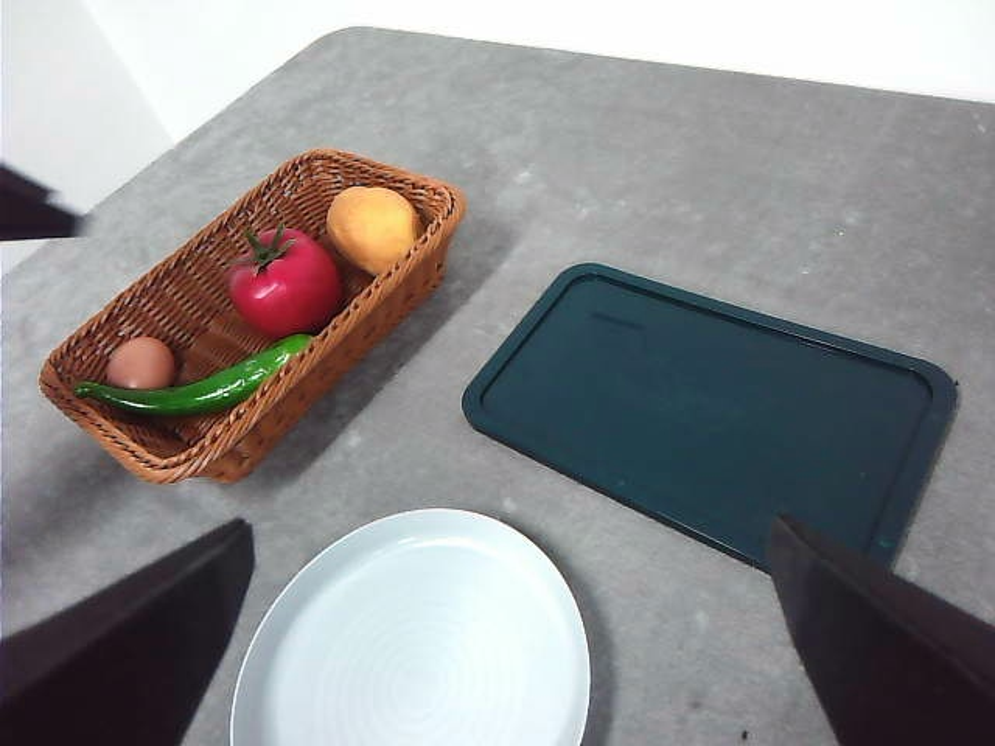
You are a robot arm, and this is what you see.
Camera distance of the basket located at (178, 303) (cm)? Roughly is fine.
=> 55 centimetres
What is the maximum extent of the basket located at (178, 303) (cm)? Roughly is fine.
=> 29 centimetres
what is distance of the dark matt tray located at (720, 418) to the camera
[cm] Roughly is fine.
=> 42 centimetres
So how long's the dark matt tray located at (720, 418) (cm)? Roughly is fine.
=> 26 centimetres
Calculate the distance from the tomato located at (285, 288) to the dark matt tray located at (720, 418). [cm] Roughly is fine.
=> 30 centimetres
